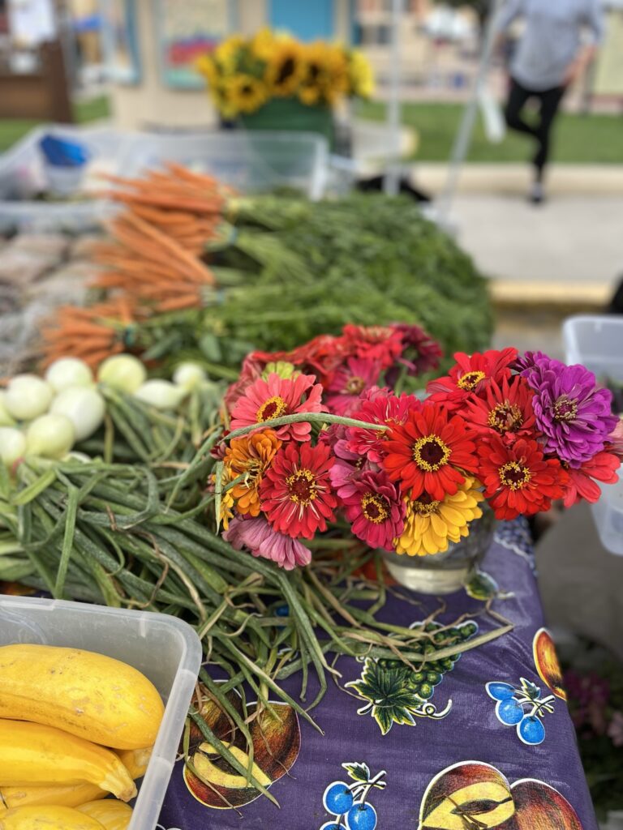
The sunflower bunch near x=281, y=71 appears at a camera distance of 8.6ft.
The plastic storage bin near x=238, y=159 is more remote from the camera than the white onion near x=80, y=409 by 3.8ft.
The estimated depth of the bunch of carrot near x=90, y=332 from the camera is 5.5ft.
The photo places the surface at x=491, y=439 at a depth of 3.9ft.
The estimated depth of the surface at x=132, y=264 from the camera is 5.9ft.
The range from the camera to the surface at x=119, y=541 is 4.2ft.
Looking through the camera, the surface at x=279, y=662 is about 4.1ft away.
